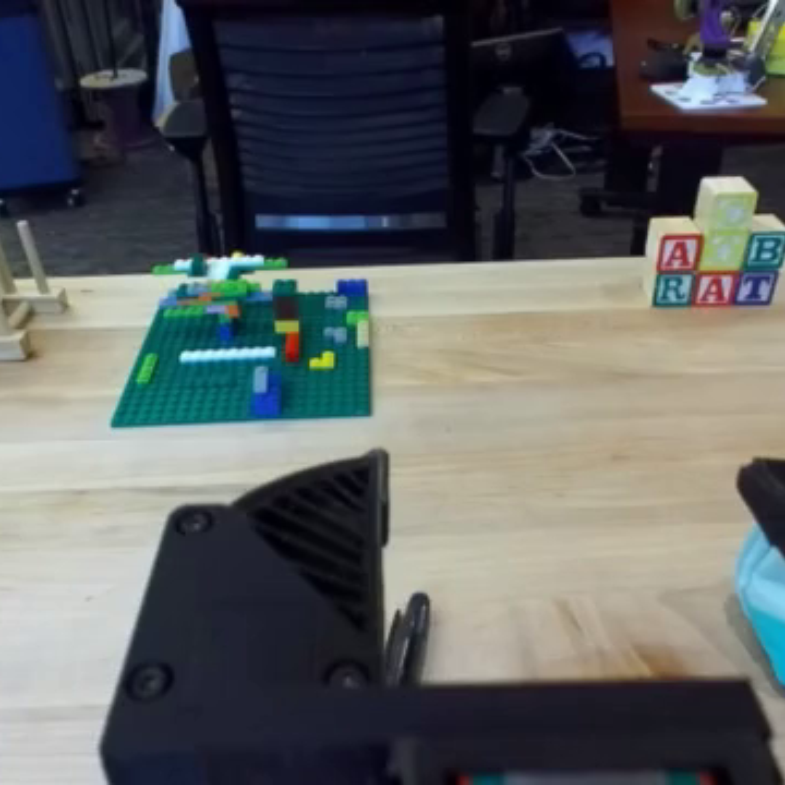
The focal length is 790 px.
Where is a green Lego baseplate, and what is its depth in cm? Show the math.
Position in the image: (182, 393)
Edge pixels: (133, 363), (368, 353)
Span in the image = √((368 − 133)² + (363 − 353)²) = 235 px
Actual span ≈ 15.6 cm
Distance = focal length × actual span / span in the image = 790 × 15.6 / 235 = 52.4 cm
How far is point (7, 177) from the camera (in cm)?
296.0
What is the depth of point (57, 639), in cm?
35.2
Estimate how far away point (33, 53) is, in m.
2.706
